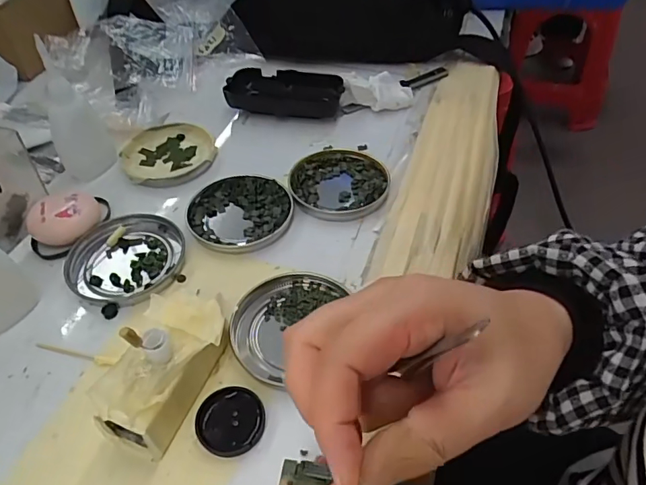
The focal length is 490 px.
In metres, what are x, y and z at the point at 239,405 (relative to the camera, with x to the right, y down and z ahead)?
(-0.046, 0.089, 0.265)

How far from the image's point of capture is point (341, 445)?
161 millimetres

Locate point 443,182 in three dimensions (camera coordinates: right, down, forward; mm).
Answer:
(96, -47, 388)

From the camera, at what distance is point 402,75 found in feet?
1.706

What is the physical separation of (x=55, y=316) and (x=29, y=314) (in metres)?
0.019

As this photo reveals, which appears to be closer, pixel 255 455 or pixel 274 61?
pixel 255 455

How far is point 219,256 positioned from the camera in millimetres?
344

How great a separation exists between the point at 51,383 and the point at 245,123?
0.279 meters

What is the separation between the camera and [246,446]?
0.818 feet

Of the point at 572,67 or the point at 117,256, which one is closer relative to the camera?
the point at 117,256

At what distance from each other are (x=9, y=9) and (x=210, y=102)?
224 mm

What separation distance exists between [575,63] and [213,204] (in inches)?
86.34

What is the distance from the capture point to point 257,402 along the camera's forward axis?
10.36 inches

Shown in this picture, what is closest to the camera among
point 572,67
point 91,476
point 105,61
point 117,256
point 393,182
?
point 91,476

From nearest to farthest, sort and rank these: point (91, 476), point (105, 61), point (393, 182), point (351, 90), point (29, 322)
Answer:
point (91, 476)
point (29, 322)
point (393, 182)
point (351, 90)
point (105, 61)

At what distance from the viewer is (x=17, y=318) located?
31.1 centimetres

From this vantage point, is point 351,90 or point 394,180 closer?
point 394,180

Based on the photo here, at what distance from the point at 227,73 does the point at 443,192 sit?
28.7 cm

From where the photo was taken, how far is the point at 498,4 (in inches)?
24.58

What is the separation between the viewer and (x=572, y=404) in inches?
8.78

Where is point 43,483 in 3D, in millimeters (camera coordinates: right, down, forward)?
(-140, 120, 242)

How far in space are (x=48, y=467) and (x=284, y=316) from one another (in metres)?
0.148

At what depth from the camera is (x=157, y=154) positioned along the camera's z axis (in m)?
0.429
